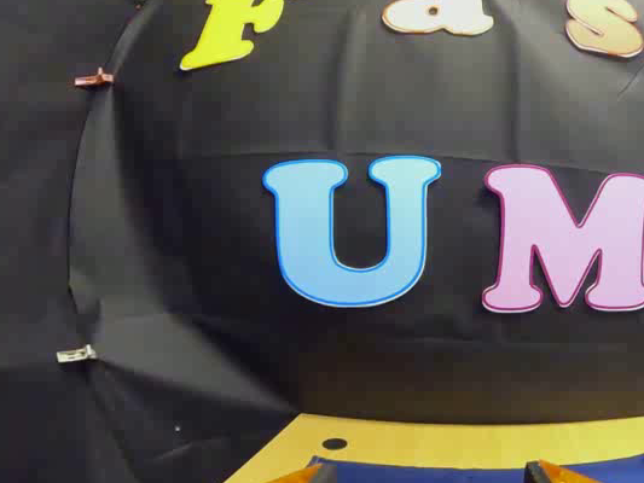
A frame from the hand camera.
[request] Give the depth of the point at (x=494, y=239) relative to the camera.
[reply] roughly 66.1cm
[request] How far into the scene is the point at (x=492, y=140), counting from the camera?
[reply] roughly 66.5cm
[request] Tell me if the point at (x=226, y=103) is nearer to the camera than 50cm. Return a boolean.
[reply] false
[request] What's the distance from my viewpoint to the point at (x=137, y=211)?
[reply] roughly 88.0cm
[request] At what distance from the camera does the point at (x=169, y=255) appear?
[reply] roughly 86.6cm
